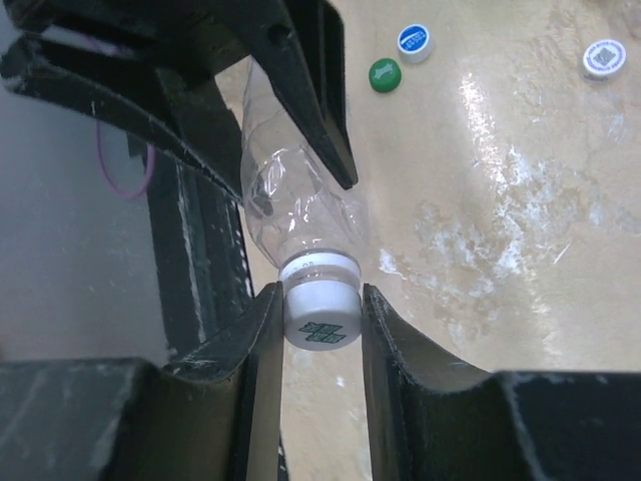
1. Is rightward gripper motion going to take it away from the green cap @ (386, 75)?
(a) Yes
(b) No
b
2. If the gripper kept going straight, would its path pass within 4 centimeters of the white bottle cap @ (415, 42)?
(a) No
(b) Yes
a
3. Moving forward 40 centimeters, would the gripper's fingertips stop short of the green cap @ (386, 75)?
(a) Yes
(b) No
b
